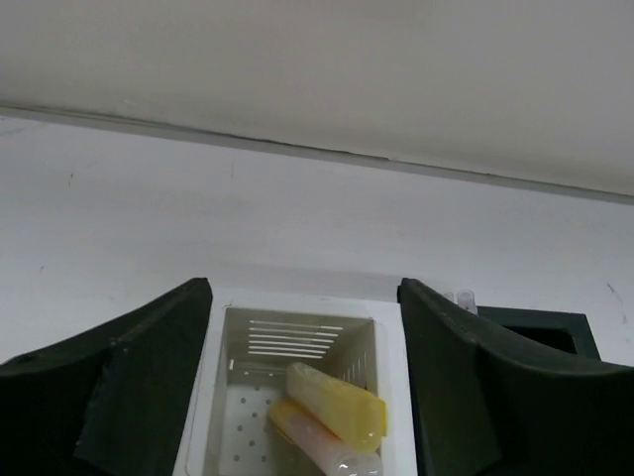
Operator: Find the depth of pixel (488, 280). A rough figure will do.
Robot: roughly 0.37 metres
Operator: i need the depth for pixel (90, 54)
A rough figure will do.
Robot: roughly 0.36 metres
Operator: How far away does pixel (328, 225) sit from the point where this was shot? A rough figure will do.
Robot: roughly 0.37 metres
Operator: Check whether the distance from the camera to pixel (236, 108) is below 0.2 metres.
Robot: no
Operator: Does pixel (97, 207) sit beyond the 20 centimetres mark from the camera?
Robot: yes
